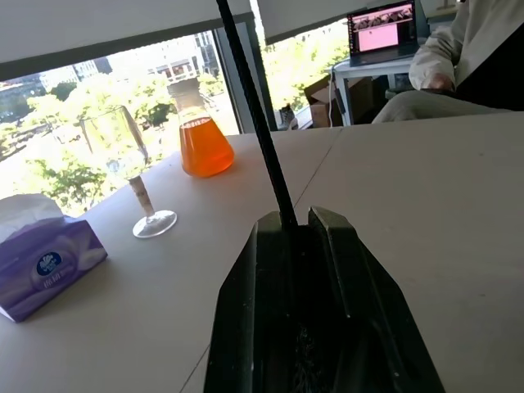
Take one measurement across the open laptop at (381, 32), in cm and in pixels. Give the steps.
Real size ≈ 27.0 cm
Endpoints: (350, 38), (416, 27)
Apparent size = sqrt((416 - 350)^2 + (38 - 27)^2) = 67 px
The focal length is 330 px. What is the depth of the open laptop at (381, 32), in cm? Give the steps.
Depth = focal length * real size / apparent size = 330 * 27.0 / 67 = 133.0 cm
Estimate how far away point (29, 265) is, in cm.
33.5
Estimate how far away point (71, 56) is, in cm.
71.7
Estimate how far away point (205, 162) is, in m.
0.568
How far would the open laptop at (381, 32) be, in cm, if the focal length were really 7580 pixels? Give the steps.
Depth = focal length * real size / apparent size = 7580 * 27.0 / 67 = 3054.6 cm
